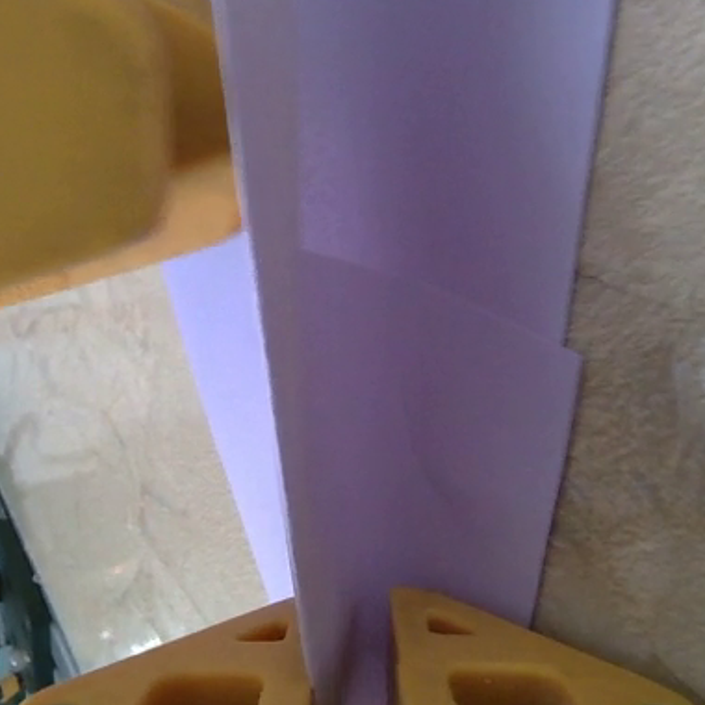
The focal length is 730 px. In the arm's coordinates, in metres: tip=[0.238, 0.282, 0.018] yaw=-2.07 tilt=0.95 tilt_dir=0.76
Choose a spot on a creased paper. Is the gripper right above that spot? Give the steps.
Creased paper: pixel (416, 199)
Going straight down, the gripper lands at: (360, 624)
Error right in the picture: about 0.005 m
Error up in the picture: about 0.053 m
Picture right, in the arm's axes = (cos(yaw), sin(yaw)) = (cos(-2.07), sin(-2.07)) = (-0.479, -0.878)
Picture up, in the arm's axes = (-sin(yaw), cos(yaw)) = (0.878, -0.479)
Move = error right * picture right + error up * picture up = 0.005 * (-0.479, -0.878) + 0.053 * (0.878, -0.479) = (0.044, -0.030) m
Goal = tip + move = (0.238, 0.282) + (0.044, -0.030) = (0.282, 0.252) m
Length of the move = sqrt(0.044^2 + (-0.030)^2) = 0.053 m
Lined up (within 0.02 m)? 0.053 >= 0.02, so no
